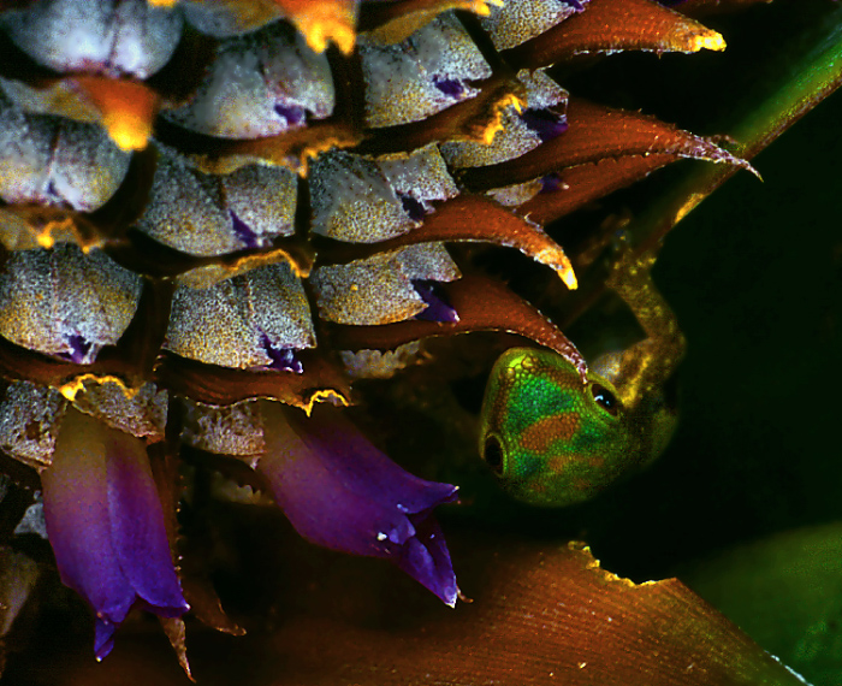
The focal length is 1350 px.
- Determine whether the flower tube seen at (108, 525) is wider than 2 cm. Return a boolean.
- false
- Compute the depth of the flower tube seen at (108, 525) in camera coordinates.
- roughly 11.1 cm
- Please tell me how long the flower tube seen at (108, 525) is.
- roughly 2.0 cm
